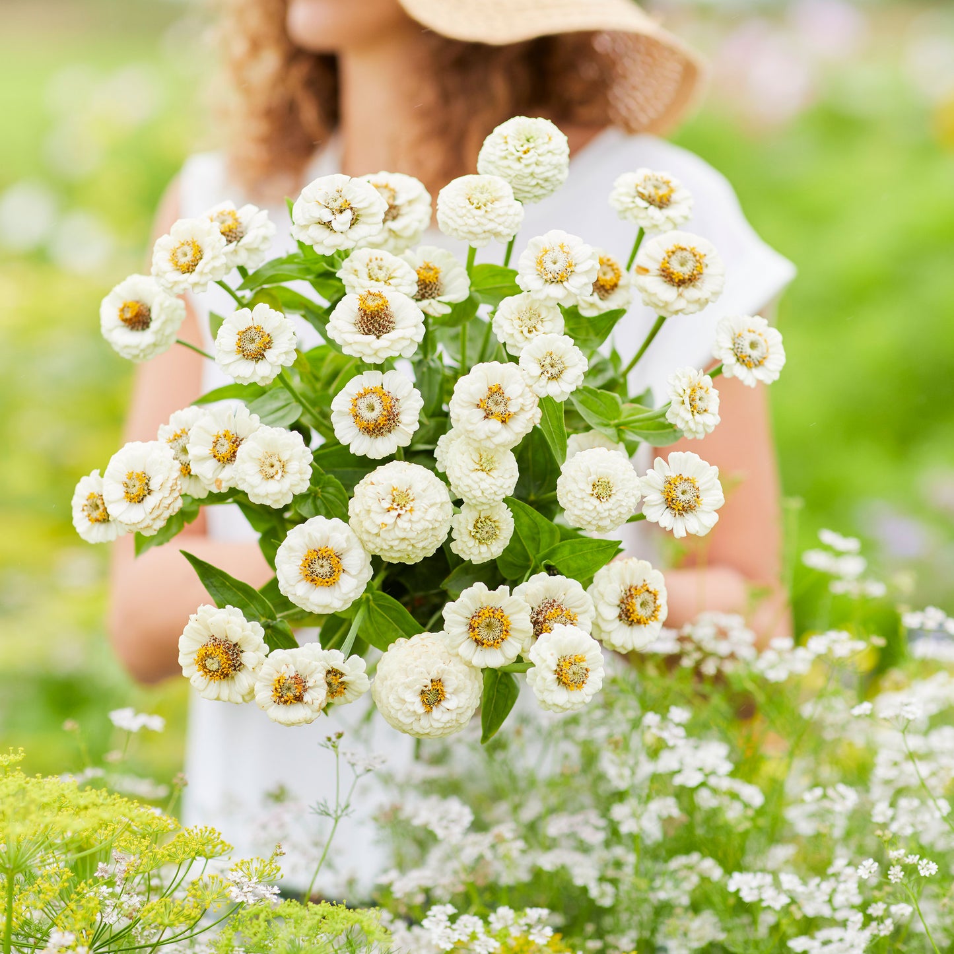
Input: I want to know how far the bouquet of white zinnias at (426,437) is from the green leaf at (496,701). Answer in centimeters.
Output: Roughly 15.2 centimetres.
